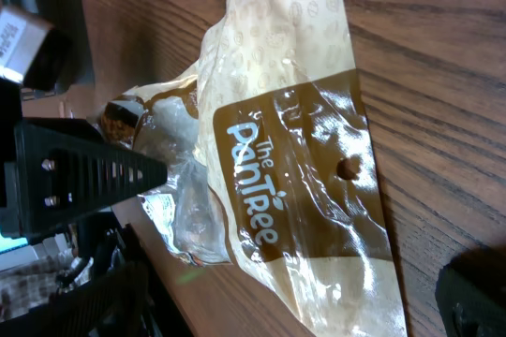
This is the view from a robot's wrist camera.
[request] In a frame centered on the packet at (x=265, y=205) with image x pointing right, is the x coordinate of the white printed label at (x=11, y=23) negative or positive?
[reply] negative
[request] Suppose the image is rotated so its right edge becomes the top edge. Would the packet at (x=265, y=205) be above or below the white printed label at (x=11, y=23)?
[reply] above
